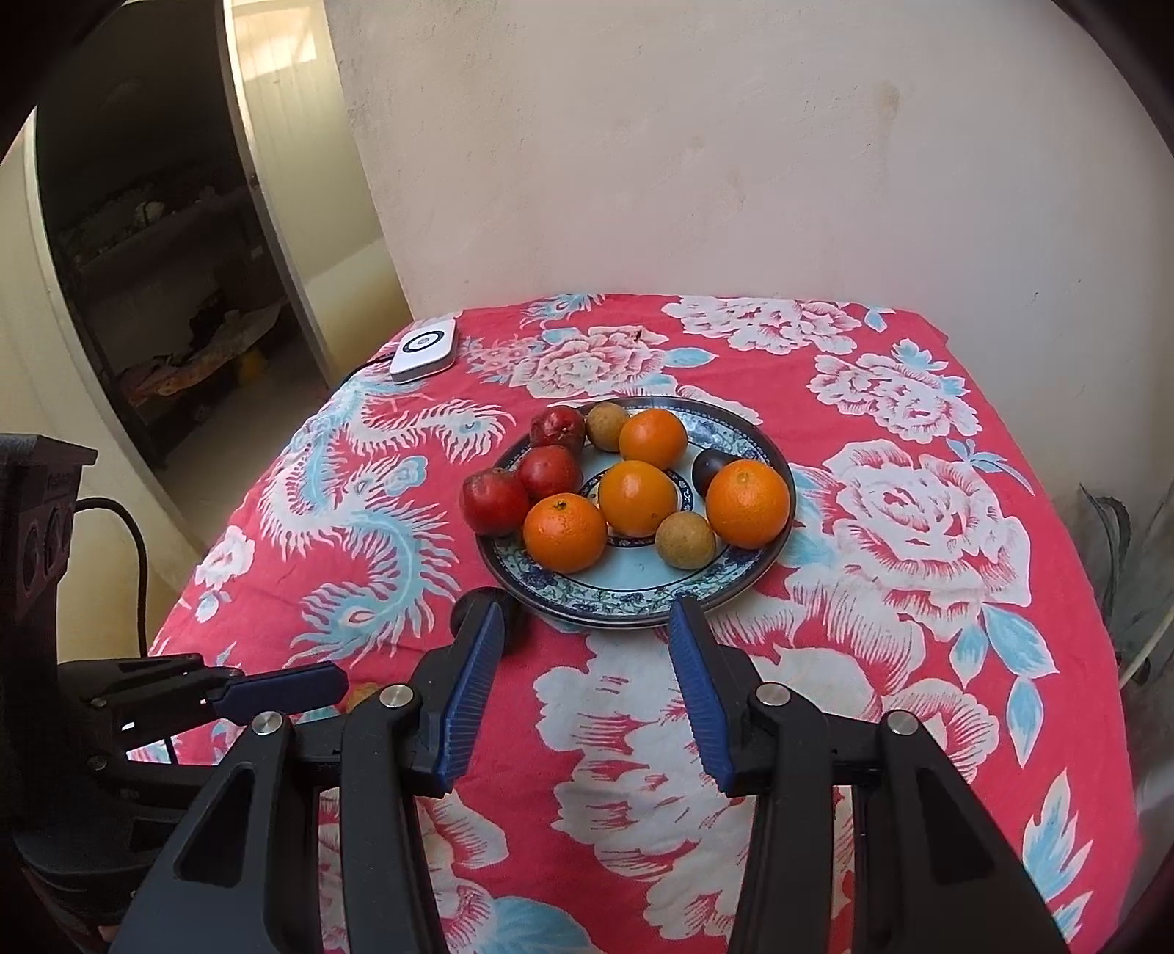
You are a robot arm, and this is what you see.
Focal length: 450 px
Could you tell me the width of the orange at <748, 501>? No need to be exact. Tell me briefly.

3 centimeters or so.

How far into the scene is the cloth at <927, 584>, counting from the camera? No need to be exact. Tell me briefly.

I'd estimate 15 centimeters.

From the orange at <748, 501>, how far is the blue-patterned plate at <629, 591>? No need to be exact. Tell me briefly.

6 centimeters or so.

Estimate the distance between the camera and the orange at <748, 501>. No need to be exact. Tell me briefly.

It's about 16 centimeters away.

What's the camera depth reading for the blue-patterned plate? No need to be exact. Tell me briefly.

Roughly 18 centimeters.

